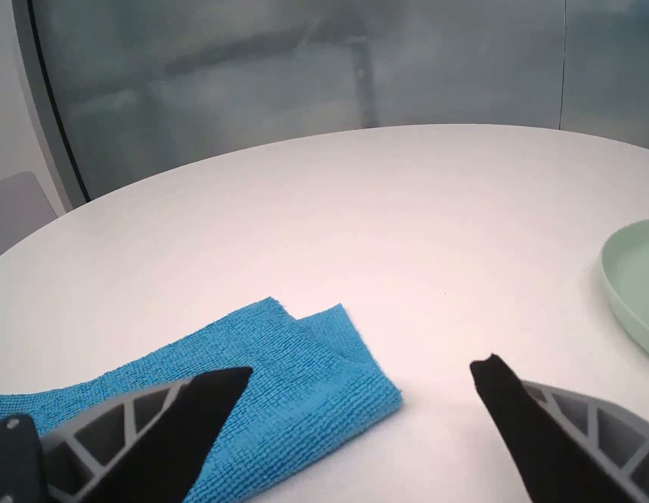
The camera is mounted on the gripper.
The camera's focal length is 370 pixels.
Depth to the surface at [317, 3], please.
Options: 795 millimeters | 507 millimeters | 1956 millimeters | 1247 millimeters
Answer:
795 millimeters
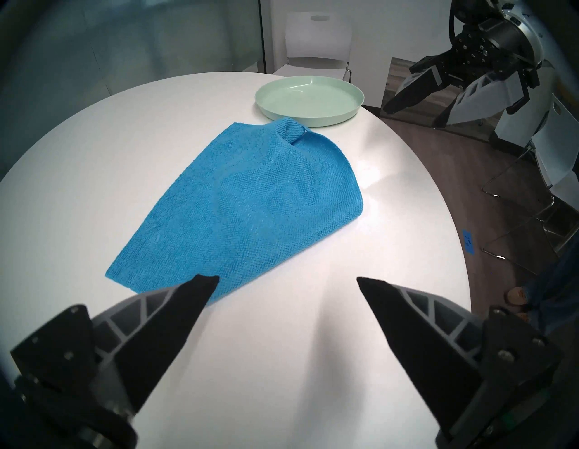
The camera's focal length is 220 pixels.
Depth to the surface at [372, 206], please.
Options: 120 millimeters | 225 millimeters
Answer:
225 millimeters
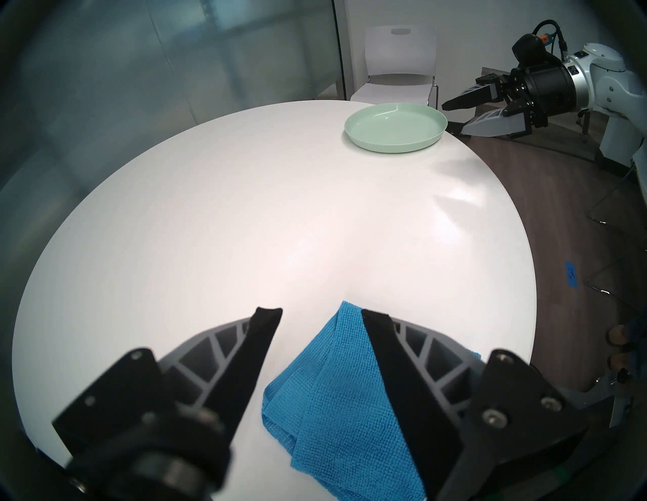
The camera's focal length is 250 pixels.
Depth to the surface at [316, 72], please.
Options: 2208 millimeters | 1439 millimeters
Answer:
1439 millimeters
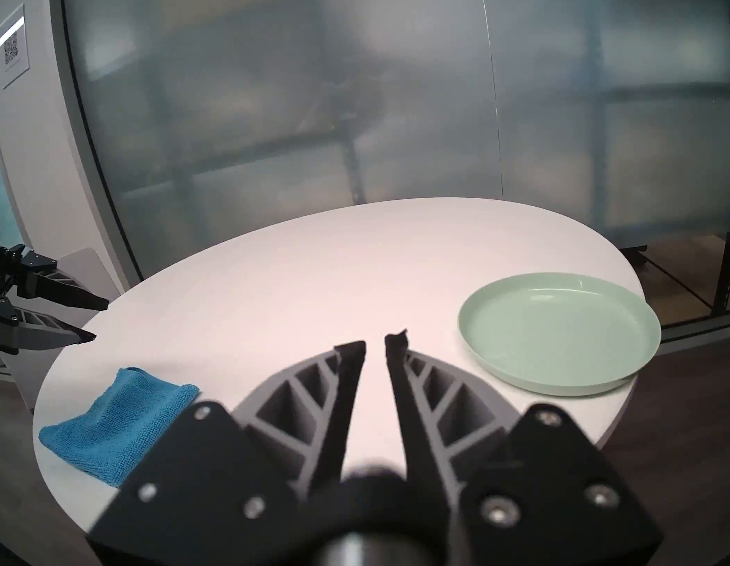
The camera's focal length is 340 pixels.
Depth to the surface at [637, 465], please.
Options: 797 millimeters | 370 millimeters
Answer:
797 millimeters
